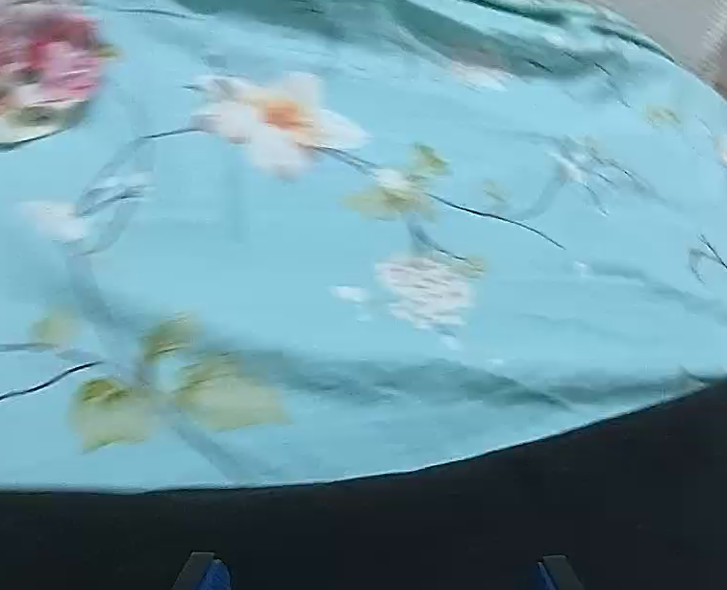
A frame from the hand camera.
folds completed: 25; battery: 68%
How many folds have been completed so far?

25 folds

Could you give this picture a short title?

Blossoms on Rumpled Cloth

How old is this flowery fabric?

I can't tell its age from a photo.

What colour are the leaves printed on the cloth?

The printed leaves are a yellowish green.

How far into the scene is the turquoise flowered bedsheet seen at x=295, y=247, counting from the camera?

30.0cm.

